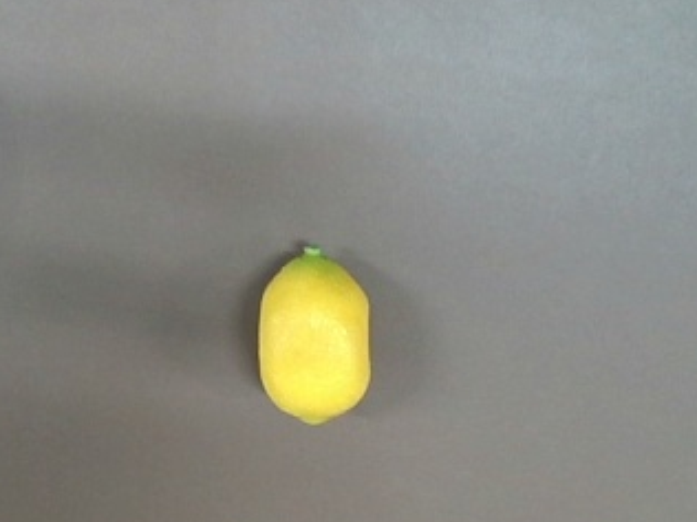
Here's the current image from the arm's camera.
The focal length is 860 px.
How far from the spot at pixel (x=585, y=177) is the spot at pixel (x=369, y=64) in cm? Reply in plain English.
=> The distance from the spot at pixel (x=369, y=64) to the spot at pixel (x=585, y=177) is 12.6cm.
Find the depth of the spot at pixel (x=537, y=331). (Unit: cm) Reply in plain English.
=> Along the camera's viewing axis, the spot at pixel (x=537, y=331) is 47.2cm out.
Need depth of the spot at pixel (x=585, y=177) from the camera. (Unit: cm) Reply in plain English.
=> The spot at pixel (x=585, y=177) has a depth from the camera of 45.6cm.
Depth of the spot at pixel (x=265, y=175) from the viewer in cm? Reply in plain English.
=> The spot at pixel (x=265, y=175) appears at a camera distance of 46.3cm.
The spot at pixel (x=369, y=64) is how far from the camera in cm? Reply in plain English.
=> The range from the camera to the spot at pixel (x=369, y=64) is 45.0cm.
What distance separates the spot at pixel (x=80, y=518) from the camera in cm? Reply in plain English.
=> From the viewpoint of this photo, the spot at pixel (x=80, y=518) is 50.5cm away.
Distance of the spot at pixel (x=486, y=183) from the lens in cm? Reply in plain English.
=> Looking through the camera, the spot at pixel (x=486, y=183) is about 45.9cm away.
